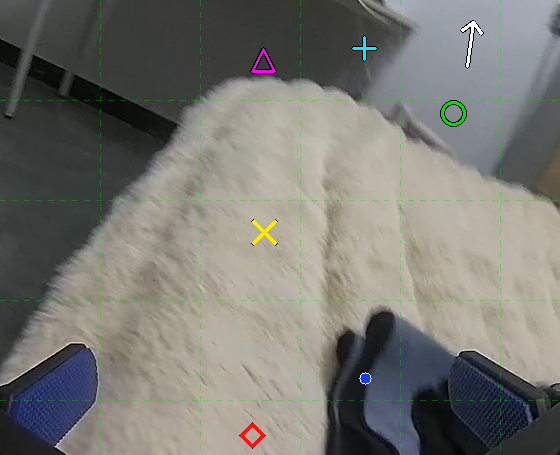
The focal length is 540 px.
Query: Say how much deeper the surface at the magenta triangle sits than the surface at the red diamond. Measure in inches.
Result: Approx. 56.8 in
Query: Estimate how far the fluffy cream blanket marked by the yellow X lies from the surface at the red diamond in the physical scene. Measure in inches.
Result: Approx. 6.6 in
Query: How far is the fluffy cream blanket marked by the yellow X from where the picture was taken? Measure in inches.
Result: Approx. 14.4 in
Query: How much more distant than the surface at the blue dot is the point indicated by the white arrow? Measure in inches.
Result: Approx. 49.6 in
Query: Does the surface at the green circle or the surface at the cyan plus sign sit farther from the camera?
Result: The surface at the green circle
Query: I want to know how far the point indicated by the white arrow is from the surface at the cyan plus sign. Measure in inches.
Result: Approx. 18.8 in
